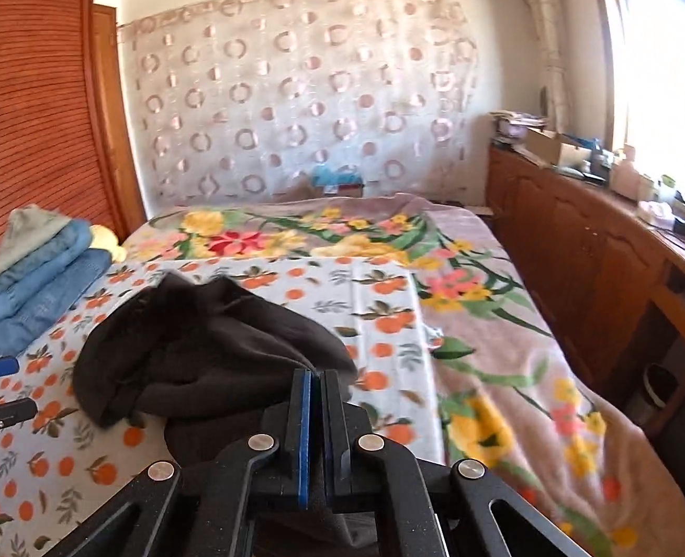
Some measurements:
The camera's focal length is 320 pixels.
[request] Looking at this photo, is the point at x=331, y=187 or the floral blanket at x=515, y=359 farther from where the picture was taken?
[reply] The point at x=331, y=187 is further away.
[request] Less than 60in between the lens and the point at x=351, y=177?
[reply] no
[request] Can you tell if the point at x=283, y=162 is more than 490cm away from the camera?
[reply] no
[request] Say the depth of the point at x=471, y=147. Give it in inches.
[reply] Close to 74.0in.
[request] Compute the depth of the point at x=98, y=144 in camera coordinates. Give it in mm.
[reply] That's 1005mm.
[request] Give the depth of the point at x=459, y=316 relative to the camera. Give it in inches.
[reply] It's about 31.3in away.
